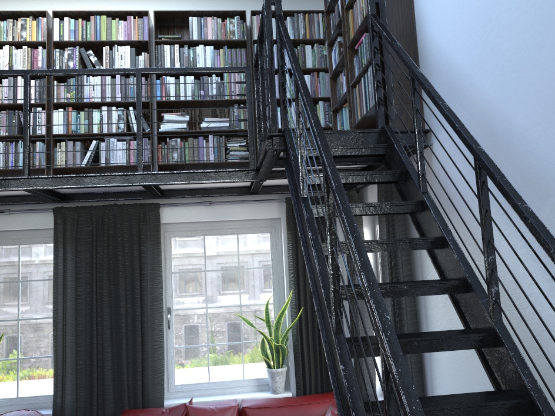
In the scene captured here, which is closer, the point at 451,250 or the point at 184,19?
the point at 451,250

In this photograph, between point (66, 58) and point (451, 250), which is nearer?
point (451, 250)

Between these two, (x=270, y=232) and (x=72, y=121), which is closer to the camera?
(x=72, y=121)

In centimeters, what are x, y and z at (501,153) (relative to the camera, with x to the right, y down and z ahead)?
(98, -24, 226)

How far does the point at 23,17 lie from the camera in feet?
15.2

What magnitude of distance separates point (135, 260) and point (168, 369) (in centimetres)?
106

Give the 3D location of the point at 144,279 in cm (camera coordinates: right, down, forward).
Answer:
(-120, 64, 472)

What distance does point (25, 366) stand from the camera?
4.75 m

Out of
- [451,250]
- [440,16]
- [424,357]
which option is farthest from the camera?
[424,357]

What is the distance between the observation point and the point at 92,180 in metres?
3.91

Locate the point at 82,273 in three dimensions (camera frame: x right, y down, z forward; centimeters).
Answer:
(-172, 58, 462)

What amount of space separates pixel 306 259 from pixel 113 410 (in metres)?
3.12

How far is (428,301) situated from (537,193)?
1321 millimetres

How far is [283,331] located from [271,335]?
0.16 metres

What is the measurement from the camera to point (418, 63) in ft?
10.2

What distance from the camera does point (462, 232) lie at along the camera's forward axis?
2.68 metres

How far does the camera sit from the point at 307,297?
478 centimetres

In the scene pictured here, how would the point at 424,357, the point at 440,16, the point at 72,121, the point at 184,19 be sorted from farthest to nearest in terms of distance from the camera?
the point at 184,19 > the point at 72,121 > the point at 424,357 > the point at 440,16

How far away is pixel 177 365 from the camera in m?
4.88

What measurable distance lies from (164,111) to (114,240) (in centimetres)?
129

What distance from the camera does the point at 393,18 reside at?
312 cm

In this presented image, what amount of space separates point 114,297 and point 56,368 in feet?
2.50

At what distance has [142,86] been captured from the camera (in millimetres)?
4687
